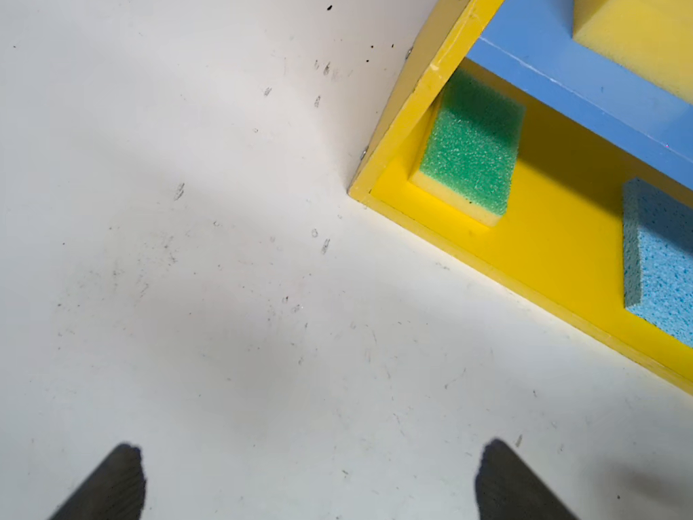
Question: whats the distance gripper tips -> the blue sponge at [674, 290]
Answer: It measures 35.8cm.

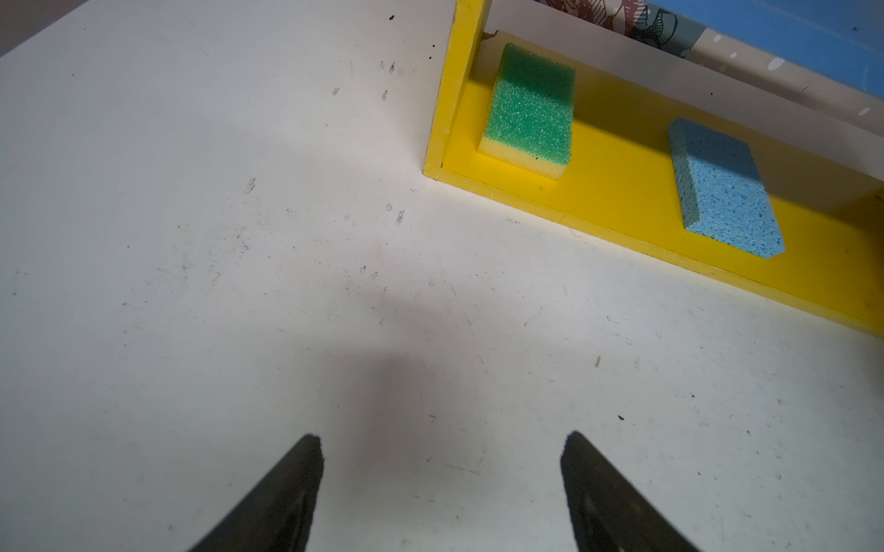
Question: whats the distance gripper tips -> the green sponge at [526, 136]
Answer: It measures 20.7cm.

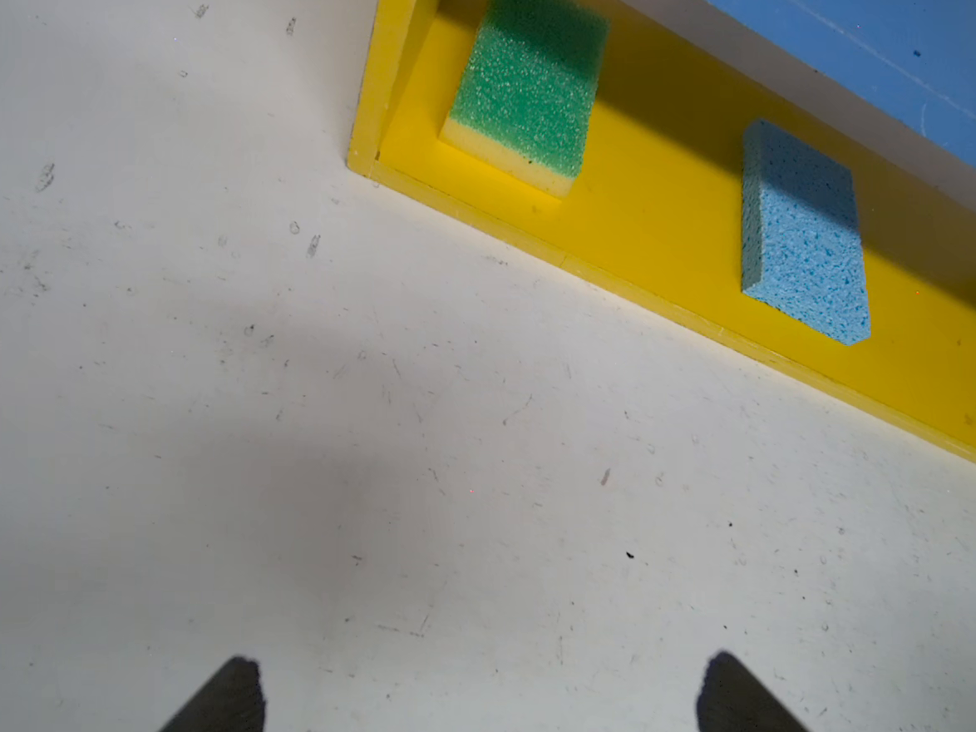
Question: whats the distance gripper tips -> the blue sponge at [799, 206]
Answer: It measures 32.9cm.

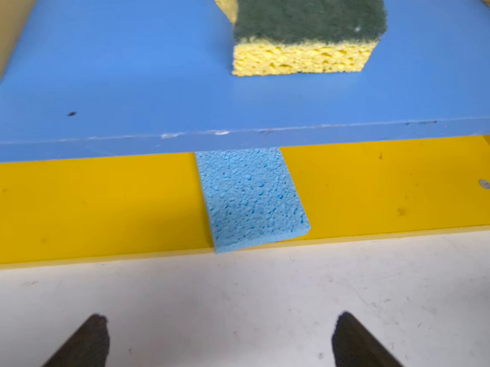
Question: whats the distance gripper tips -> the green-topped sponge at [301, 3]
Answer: It measures 12.6cm.

